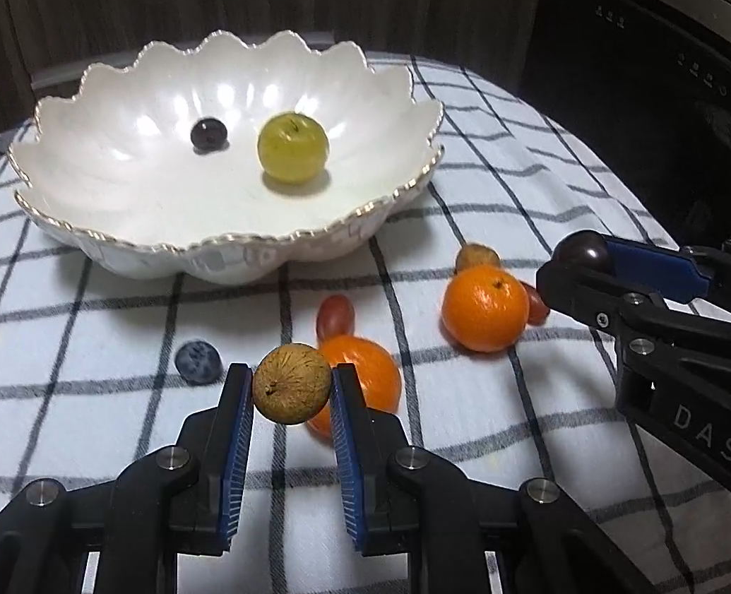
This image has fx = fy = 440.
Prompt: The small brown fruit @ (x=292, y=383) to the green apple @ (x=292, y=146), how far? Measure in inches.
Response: 7.5

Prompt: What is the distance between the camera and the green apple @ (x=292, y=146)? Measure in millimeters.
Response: 260

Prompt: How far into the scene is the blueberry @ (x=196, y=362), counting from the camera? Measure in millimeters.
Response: 190

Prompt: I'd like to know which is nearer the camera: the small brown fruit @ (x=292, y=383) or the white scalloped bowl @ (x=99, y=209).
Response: small brown fruit

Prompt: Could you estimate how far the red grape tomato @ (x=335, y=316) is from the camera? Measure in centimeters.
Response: 21.6

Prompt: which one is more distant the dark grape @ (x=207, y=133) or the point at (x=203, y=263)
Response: dark grape @ (x=207, y=133)

